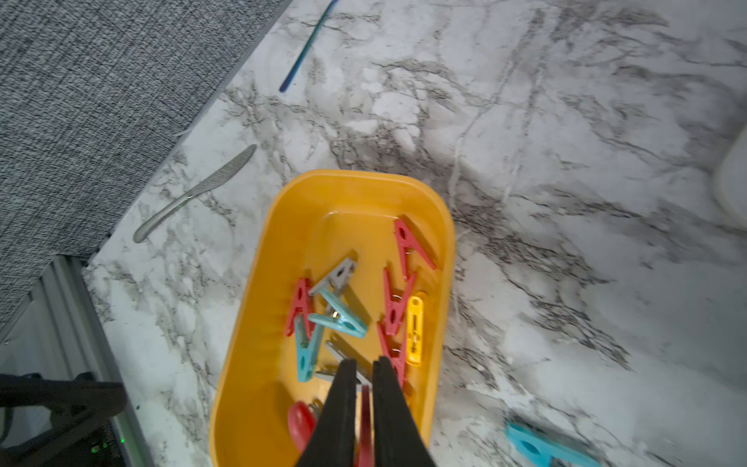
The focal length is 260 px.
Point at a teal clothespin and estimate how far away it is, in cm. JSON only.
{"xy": [346, 323], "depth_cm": 24.3}
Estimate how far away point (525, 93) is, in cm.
25.7
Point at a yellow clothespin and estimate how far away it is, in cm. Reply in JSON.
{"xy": [416, 300], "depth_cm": 21.9}
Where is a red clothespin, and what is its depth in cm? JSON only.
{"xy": [403, 234], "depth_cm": 25.3}
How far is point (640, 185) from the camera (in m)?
0.210
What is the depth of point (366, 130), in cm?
30.5
